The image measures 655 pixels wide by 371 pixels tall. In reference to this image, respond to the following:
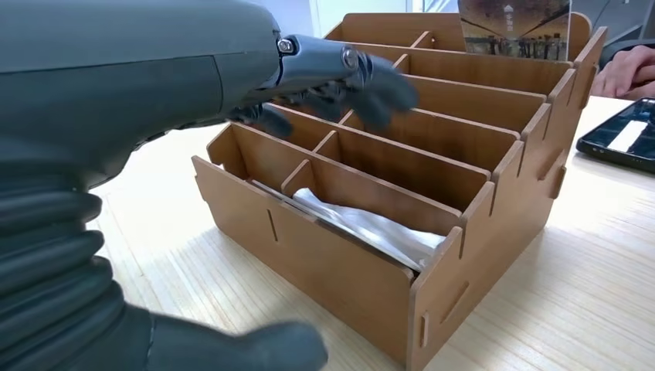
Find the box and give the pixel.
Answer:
[402, 202]

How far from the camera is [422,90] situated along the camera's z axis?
0.646 feet

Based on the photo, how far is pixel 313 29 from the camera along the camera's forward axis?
0.47m

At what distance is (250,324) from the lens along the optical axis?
0.651ft
